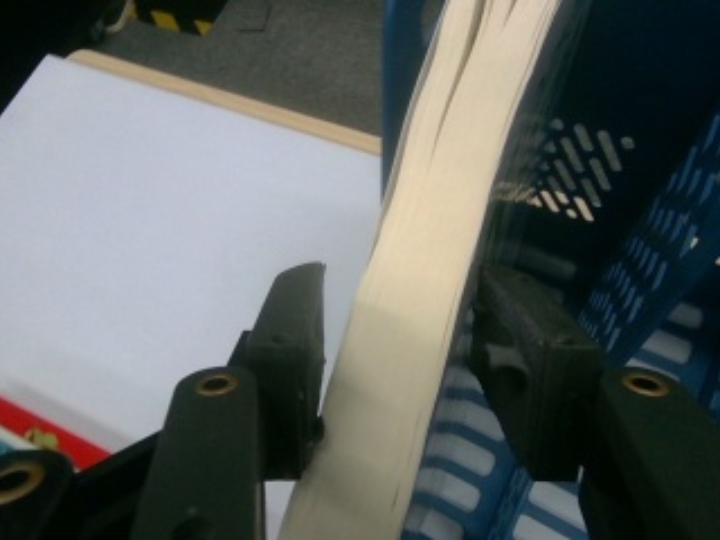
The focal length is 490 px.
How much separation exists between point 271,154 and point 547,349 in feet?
1.265

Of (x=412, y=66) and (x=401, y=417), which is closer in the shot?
(x=401, y=417)

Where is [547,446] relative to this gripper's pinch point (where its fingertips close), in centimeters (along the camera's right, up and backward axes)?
(2.1, -2.0, 3.8)

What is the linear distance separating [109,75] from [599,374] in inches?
22.06

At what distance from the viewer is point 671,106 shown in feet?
0.656

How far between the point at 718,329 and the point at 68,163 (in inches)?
21.76

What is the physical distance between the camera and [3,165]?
0.484 metres

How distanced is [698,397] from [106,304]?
435 millimetres

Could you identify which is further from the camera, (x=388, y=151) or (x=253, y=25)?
(x=253, y=25)

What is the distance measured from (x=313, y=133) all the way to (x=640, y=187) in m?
0.269

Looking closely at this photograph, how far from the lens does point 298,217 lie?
1.312ft

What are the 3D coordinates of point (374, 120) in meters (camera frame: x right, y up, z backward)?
(0.036, 0.367, -1.201)

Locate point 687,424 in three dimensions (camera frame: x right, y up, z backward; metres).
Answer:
(0.041, -0.019, -0.061)

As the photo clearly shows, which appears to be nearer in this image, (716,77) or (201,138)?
(716,77)

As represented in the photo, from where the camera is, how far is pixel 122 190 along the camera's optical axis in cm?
44.4

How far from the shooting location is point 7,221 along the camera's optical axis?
0.458 m

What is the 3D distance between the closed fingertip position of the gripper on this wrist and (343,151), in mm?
319

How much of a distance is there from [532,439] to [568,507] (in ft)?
0.872

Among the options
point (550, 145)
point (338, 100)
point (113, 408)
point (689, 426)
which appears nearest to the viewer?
point (689, 426)

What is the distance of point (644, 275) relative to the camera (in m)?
0.175

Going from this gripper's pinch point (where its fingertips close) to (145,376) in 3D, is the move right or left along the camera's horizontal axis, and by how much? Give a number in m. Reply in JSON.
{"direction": "left", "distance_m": 0.175}

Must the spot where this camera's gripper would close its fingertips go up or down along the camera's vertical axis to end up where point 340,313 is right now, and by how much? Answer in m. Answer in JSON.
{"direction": "down", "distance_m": 0.026}

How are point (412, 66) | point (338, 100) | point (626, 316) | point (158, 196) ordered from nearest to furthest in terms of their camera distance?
point (412, 66) < point (626, 316) < point (158, 196) < point (338, 100)

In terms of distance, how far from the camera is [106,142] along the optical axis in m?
0.467

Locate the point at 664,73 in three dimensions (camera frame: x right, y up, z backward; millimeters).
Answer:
(118, 76, -189)

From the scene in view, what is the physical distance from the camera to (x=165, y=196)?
432mm

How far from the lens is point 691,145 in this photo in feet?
0.628
